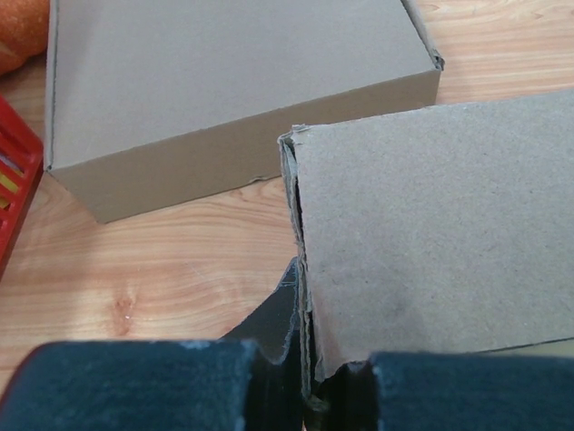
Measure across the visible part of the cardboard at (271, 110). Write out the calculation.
True span ≈ 24.0 cm
Opposite edges: (47, 110), (399, 110)
Span in the image = 399 - 47 = 352 px
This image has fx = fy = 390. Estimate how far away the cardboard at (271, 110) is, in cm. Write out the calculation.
Depth = focal length * true span / span in the image = 390 * 24.0 / 352 = 26.6 cm
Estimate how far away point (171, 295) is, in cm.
26.7
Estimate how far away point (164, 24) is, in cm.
28.8
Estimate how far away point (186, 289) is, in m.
0.268
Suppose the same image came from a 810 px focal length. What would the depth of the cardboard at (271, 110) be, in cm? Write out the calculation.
Depth = focal length * true span / span in the image = 810 * 24.0 / 352 = 55.2 cm
